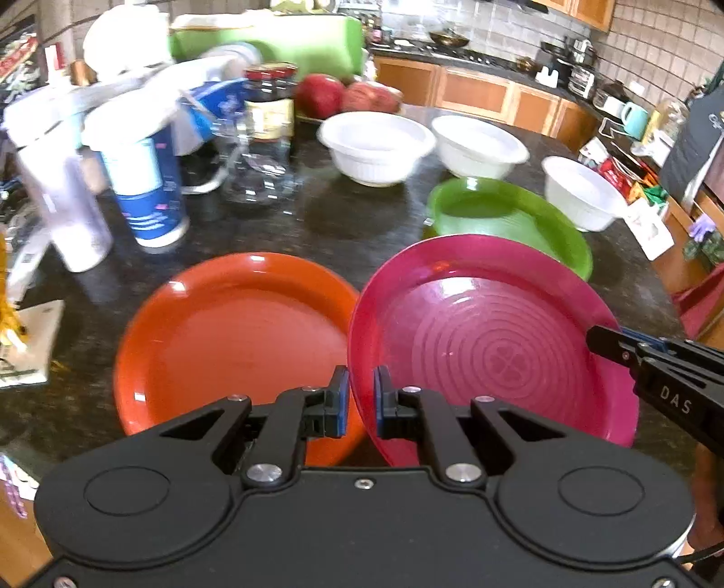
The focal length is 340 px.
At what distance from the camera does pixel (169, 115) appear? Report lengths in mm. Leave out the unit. 215
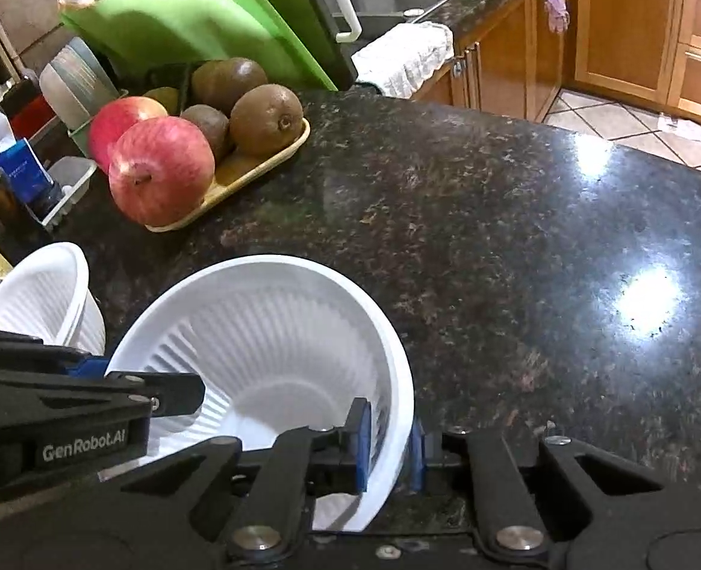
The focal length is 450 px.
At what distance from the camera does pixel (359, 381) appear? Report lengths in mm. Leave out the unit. 164
